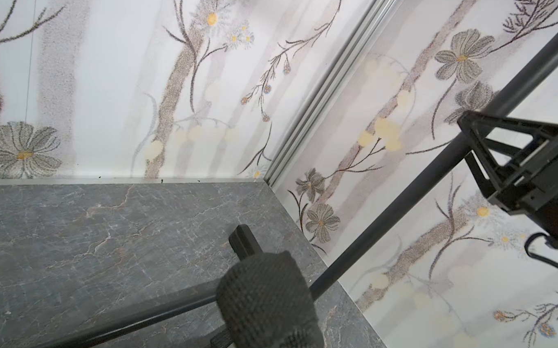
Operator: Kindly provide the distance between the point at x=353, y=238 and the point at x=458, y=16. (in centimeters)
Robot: 49.8 cm.
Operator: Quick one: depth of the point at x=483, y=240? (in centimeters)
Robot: 55.3 cm.
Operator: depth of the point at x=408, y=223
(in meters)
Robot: 0.634 m.
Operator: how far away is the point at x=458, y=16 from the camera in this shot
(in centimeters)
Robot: 58.1 cm.
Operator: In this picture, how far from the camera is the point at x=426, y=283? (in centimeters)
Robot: 61.0 cm.
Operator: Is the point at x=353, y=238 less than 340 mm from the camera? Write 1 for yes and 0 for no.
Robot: 0
